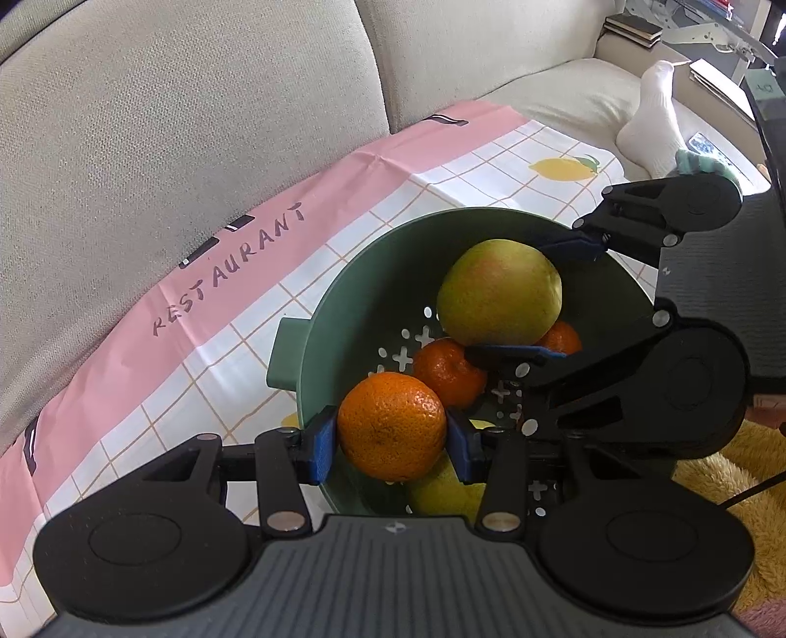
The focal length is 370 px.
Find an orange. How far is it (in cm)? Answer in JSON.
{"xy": [391, 419], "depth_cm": 12.4}
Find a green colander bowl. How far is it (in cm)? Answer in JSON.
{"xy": [375, 315], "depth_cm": 21.1}
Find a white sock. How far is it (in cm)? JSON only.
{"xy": [651, 140], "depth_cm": 35.0}
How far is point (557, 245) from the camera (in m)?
0.18
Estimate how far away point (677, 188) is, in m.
0.12
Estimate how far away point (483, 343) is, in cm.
19.1
